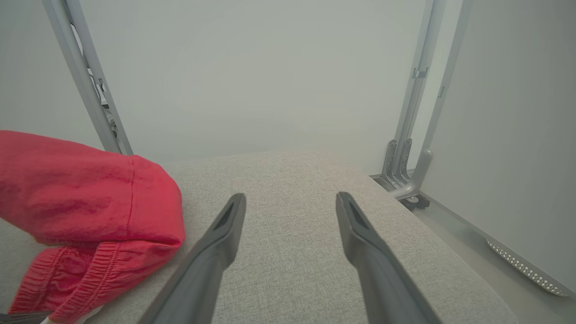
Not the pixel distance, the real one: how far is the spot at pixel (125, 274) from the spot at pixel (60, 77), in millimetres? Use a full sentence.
In the real scene, the spot at pixel (125, 274) and the spot at pixel (60, 77) are separated by 698 mm, point to point.
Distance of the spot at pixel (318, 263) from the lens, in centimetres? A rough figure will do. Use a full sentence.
The z-distance from the camera to the spot at pixel (318, 263) is 23 cm.
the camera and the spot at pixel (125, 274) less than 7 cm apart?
No.
